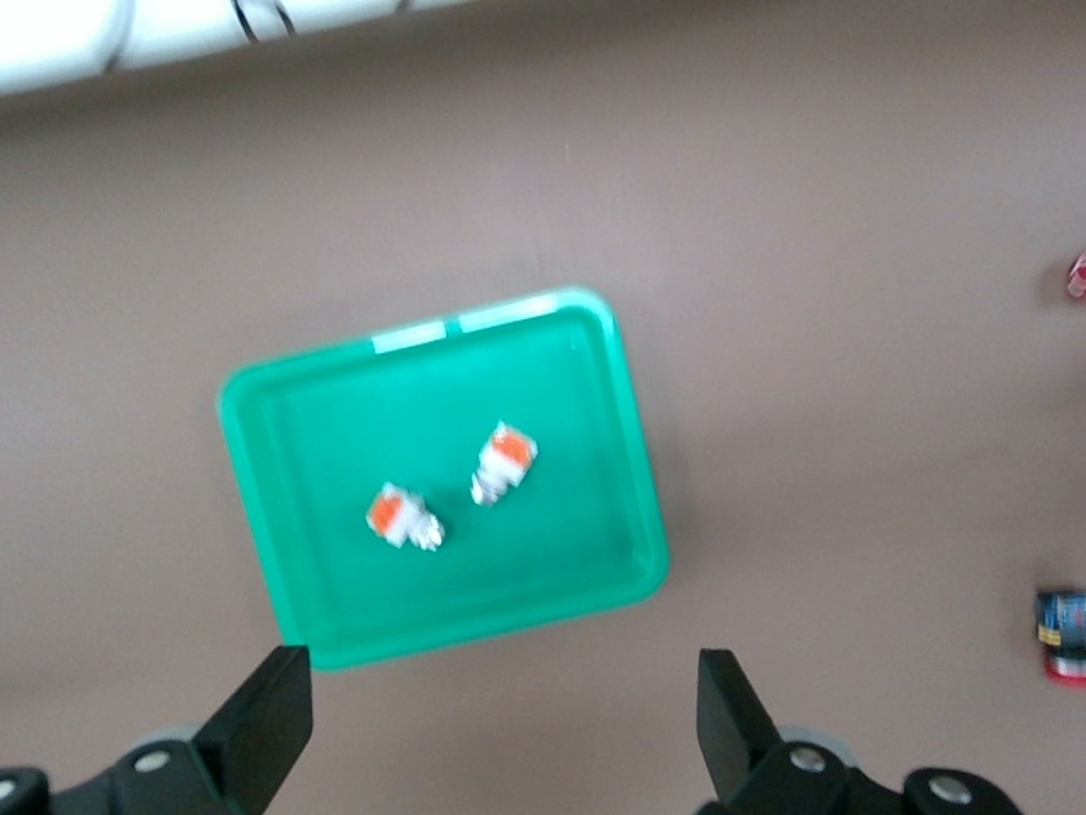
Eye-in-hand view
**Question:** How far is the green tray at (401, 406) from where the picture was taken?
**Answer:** 56.3 cm

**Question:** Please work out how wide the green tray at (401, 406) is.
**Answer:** 32.8 cm

